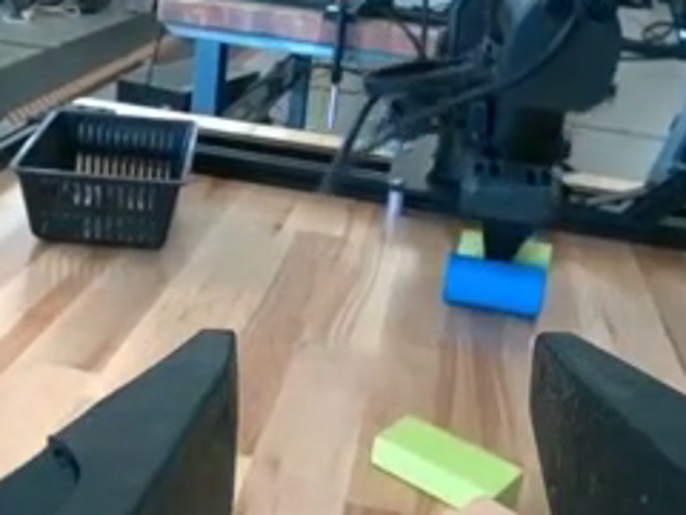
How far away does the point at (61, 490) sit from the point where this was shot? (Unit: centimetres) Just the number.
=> 6.7
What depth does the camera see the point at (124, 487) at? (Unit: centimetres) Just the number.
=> 6.8
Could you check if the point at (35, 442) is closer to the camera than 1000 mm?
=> Yep
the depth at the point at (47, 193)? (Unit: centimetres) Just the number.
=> 60.9
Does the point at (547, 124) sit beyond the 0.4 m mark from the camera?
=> Yep
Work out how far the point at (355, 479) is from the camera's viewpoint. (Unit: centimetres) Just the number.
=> 41.9
